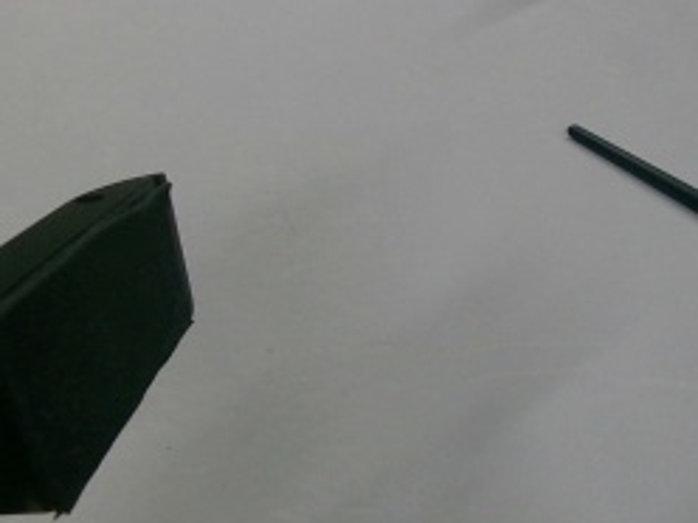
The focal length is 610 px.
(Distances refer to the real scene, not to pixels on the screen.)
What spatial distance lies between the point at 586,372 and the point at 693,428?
3.6 centimetres

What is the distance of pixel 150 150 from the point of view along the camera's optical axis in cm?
24.3

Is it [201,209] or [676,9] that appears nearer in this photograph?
[201,209]

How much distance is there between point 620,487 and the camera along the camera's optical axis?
0.168m

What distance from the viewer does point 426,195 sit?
0.225 m

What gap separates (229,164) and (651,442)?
175 millimetres

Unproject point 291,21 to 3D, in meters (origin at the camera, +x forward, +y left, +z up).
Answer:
(0.278, 0.025, 0.108)

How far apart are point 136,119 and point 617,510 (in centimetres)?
22.0

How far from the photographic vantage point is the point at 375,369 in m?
0.192

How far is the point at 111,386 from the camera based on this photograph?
79 mm

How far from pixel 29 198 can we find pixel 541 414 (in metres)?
0.191

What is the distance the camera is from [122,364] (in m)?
0.081

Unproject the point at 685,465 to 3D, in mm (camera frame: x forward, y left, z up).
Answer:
(169, -100, -61)

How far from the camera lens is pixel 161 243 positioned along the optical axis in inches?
3.50

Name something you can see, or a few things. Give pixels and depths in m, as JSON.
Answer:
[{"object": "brush", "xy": [665, 184], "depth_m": 0.219}]

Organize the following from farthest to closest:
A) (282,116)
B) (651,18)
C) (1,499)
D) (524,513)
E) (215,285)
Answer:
(651,18)
(282,116)
(215,285)
(524,513)
(1,499)

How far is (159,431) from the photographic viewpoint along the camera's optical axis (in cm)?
18.7

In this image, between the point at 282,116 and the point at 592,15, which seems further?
the point at 592,15
